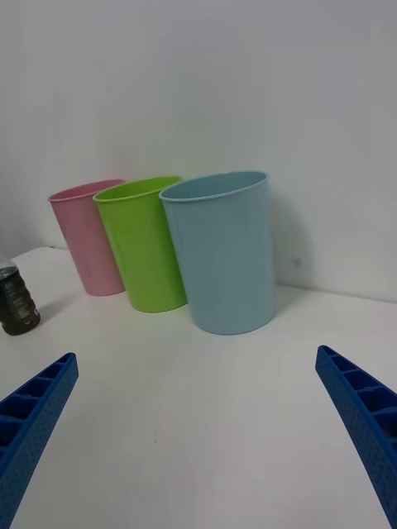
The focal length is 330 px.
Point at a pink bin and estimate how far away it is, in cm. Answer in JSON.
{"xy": [86, 239], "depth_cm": 65.2}
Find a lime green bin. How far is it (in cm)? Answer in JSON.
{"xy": [143, 245], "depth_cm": 55.0}
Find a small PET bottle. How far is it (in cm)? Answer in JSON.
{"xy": [14, 299], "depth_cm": 60.5}
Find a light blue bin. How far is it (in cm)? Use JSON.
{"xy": [226, 253], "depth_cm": 44.5}
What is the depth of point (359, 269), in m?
0.51
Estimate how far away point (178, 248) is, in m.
0.49
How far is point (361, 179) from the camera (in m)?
0.46
